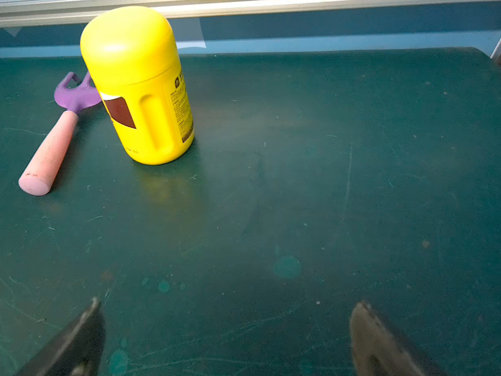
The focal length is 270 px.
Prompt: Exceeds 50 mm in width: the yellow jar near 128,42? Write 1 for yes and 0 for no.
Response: 1

